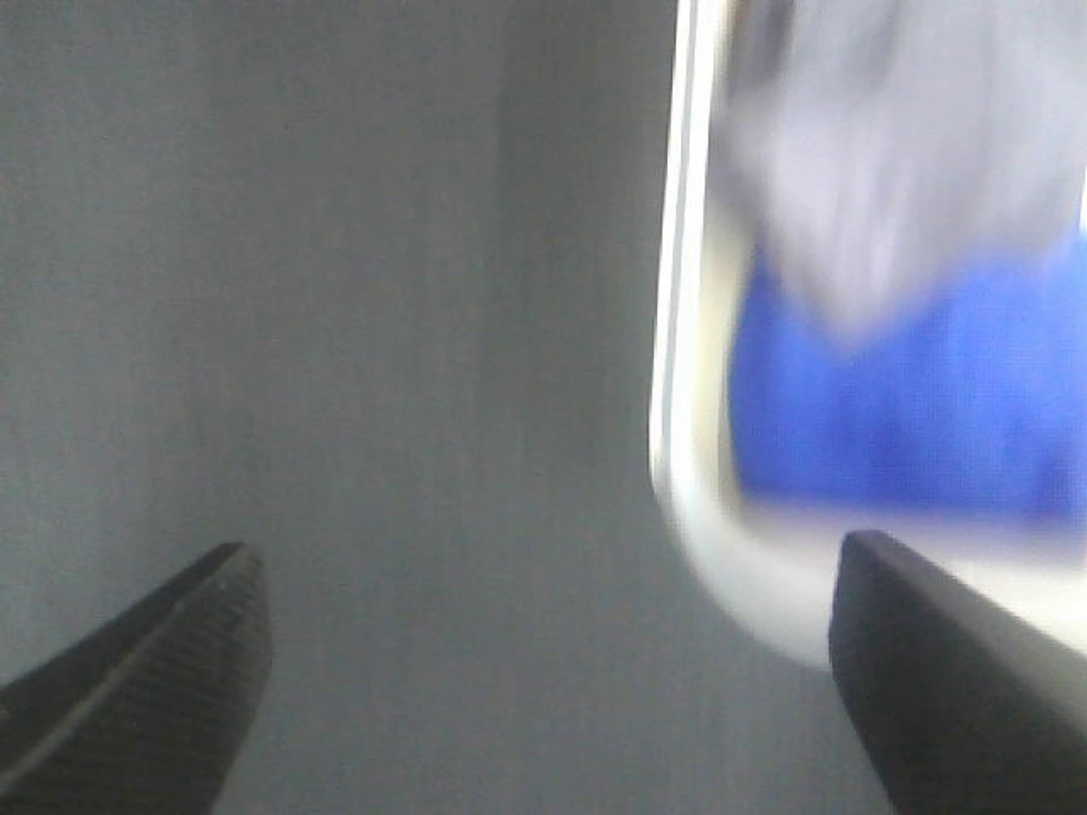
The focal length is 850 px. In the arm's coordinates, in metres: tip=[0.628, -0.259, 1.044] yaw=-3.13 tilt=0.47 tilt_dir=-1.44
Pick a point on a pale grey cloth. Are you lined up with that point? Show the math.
Pale grey cloth: pixel (827, 106)
Where the gripper would land: (564, 505)
Offset right in the picture ~ 0.118 m
Offset up in the picture ~ 0.180 m
Picture right, in the arm's axes = (cos(yaw), sin(yaw)) = (cos(-3.13), sin(-3.13)) = (-1.000, -0.012)
Picture up, in the arm's axes = (-sin(yaw), cos(yaw)) = (0.012, -1.000)
Move = offset right * picture right + offset up * picture up = 0.118 * (-1.000, -0.012) + 0.180 * (0.012, -1.000) = (-0.116, -0.181) m
Goal = tip + move = (0.628, -0.259) + (-0.116, -0.181) = (0.512, -0.440) m
Distance to move = sqrt((-0.116)**2 + (-0.181)**2) = 0.215 m
Lined up (within 0.02 m)? 0.215 >= 0.02, so no
